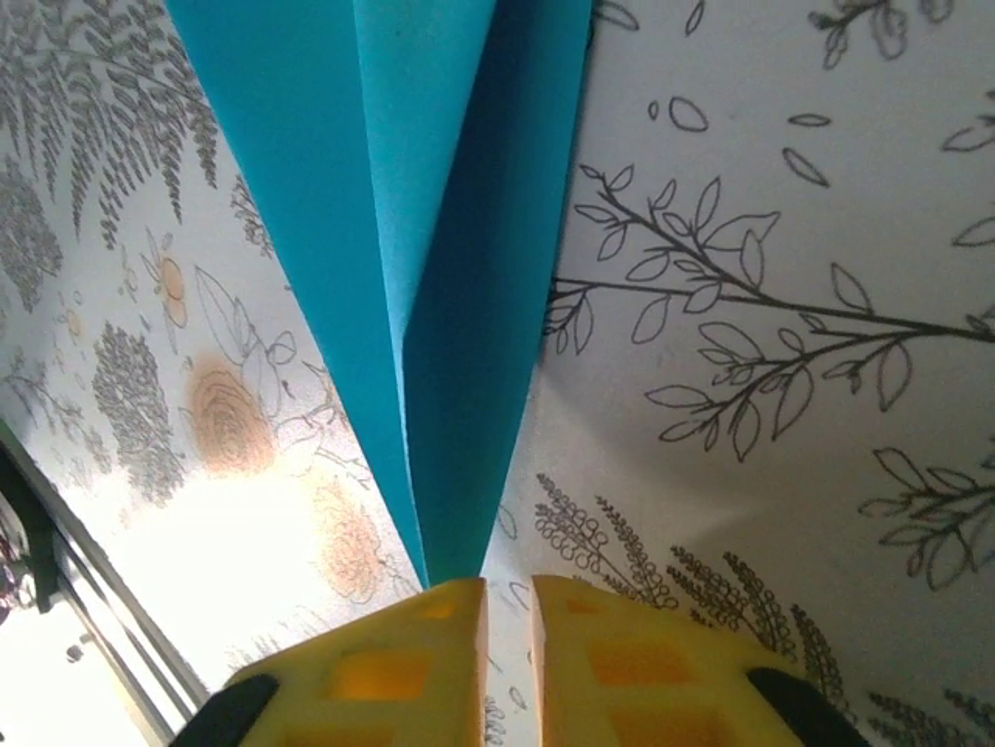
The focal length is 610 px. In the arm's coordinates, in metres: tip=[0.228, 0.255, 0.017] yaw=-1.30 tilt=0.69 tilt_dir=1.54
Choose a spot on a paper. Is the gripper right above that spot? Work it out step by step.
Paper: pixel (398, 133)
Spot straight below the gripper: (537, 582)
Offset right in the image ≈ -0.010 m
Offset up in the image ≈ 0.068 m
Image right, in the arm's axes = (cos(yaw), sin(yaw)) = (cos(-1.30), sin(-1.30)) = (0.267, -0.964)
Image up, in the arm's axes = (-sin(yaw), cos(yaw)) = (0.964, 0.267)
Move = offset right * image right + offset up * image up = -0.010 * (0.267, -0.964) + 0.068 * (0.964, 0.267) = (0.063, 0.028) m
Target = tip + move = (0.228, 0.255) + (0.063, 0.028) = (0.291, 0.283) m
Distance to move = sqrt(0.063^2 + 0.028^2) = 0.069 m
Lined up (within 0.02 m)? 0.069 >= 0.02, so no
